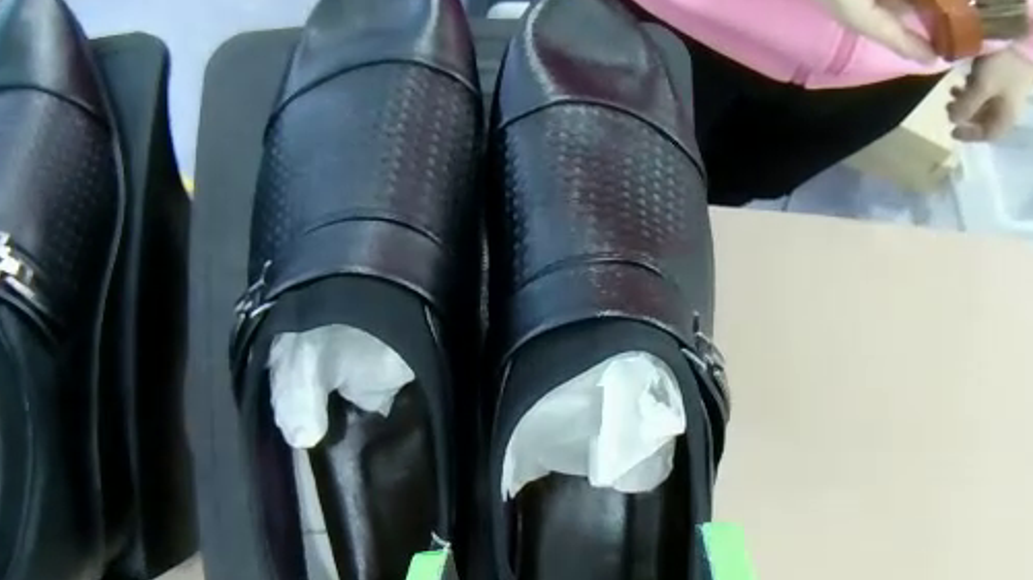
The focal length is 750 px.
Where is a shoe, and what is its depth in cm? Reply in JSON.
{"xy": [359, 306], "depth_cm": 20.0}
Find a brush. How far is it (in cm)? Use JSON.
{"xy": [972, 1], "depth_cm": 27.1}
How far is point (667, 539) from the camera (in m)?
0.207
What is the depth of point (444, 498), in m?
0.225
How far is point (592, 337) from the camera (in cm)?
19.6
